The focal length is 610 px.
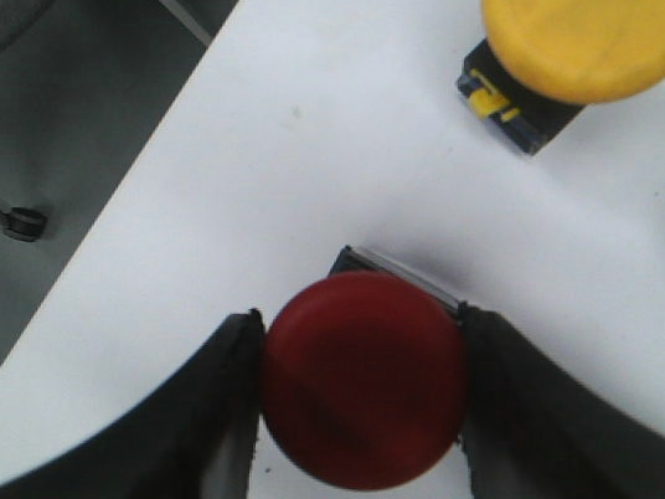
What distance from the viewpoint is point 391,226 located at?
0.599 ft

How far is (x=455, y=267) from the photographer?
179mm

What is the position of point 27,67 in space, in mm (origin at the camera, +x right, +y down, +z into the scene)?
(-511, -306, 1037)

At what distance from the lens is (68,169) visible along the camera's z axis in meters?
1.03

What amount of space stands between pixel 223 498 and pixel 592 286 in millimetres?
122

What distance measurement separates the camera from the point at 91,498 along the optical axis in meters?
0.06

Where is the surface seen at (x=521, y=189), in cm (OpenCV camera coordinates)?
(5.5, -1.8, 17.5)

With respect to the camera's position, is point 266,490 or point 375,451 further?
point 266,490

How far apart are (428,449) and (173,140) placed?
0.13 meters

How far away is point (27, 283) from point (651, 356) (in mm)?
1054

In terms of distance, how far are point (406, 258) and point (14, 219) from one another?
3.144ft

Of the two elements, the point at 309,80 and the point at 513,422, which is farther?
the point at 309,80

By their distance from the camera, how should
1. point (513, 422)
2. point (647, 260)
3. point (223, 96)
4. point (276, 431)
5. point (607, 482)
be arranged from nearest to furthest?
point (607, 482)
point (513, 422)
point (276, 431)
point (647, 260)
point (223, 96)

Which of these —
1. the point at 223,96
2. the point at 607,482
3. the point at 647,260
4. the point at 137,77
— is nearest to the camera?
the point at 607,482

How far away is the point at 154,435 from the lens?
78 millimetres

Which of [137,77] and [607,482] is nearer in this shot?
[607,482]

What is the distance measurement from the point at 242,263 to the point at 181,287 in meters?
0.02

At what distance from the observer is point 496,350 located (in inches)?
4.03

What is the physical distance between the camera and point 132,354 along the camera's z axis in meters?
0.20

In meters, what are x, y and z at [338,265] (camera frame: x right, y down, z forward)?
(0.002, 0.004, 0.170)

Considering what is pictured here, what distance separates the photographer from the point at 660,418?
0.560ft

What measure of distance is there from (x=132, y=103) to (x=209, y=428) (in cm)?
101.1

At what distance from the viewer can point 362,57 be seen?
0.18 meters
